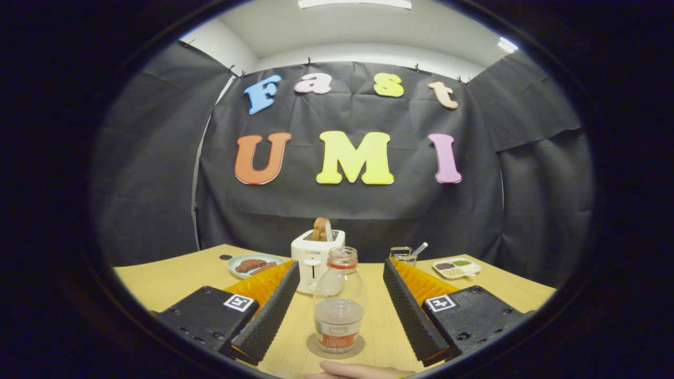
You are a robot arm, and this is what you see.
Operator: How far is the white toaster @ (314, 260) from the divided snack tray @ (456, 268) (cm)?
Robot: 46.5 cm
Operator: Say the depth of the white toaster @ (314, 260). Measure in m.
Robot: 0.351 m
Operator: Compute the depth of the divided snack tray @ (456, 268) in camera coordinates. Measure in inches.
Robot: 17.0 in
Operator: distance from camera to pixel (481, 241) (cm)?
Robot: 65.1 cm
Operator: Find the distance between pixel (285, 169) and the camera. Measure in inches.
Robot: 29.2 in
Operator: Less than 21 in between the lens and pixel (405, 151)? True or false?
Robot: false
